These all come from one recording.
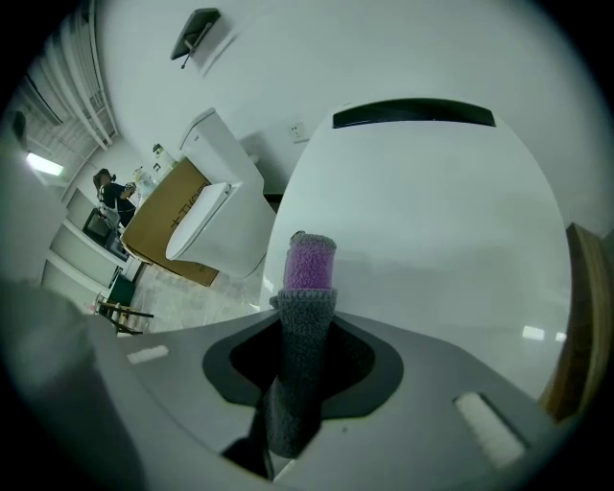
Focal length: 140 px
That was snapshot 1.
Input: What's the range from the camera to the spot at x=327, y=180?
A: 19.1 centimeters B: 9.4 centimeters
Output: A
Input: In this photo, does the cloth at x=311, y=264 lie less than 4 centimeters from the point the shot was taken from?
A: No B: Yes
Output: A
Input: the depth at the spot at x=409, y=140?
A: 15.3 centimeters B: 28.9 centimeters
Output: A
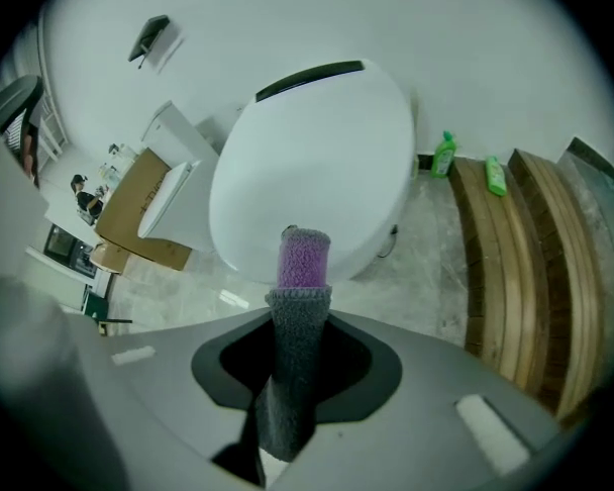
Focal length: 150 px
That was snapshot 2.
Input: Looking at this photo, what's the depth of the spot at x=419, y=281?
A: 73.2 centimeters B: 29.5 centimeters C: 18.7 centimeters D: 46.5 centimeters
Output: D
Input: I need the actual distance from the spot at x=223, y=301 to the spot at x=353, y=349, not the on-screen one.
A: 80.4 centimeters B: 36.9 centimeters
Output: A
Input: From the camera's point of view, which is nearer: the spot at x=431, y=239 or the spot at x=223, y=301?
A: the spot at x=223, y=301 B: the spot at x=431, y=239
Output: B
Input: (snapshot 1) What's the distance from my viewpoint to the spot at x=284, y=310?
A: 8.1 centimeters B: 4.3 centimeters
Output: A
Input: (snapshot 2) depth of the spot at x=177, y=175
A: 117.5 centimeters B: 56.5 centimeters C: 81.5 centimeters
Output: B
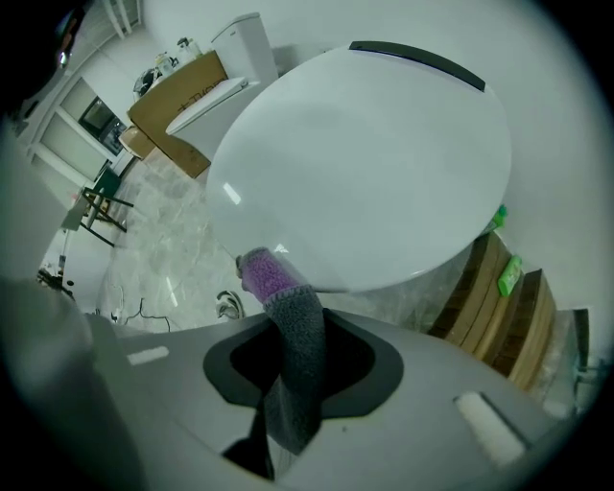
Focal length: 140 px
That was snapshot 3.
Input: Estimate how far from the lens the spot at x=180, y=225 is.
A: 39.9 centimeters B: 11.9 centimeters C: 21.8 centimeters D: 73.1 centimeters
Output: D
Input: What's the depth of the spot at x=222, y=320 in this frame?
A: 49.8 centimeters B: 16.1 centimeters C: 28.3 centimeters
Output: A
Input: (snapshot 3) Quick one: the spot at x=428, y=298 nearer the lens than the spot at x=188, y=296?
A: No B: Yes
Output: B
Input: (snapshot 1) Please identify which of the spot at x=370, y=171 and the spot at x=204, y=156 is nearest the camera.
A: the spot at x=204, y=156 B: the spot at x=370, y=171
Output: B
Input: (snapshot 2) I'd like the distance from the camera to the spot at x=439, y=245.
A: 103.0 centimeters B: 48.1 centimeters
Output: B
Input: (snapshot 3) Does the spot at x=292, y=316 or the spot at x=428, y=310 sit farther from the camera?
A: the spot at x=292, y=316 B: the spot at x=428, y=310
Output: B
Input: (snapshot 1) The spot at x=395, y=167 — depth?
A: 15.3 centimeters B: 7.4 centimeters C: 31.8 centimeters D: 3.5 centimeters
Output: A
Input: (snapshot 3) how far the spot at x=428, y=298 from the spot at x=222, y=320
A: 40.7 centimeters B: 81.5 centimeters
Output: B
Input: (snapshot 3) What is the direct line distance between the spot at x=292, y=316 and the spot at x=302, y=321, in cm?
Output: 0.6 centimeters.
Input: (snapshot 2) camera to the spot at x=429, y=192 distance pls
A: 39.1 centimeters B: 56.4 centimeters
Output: B
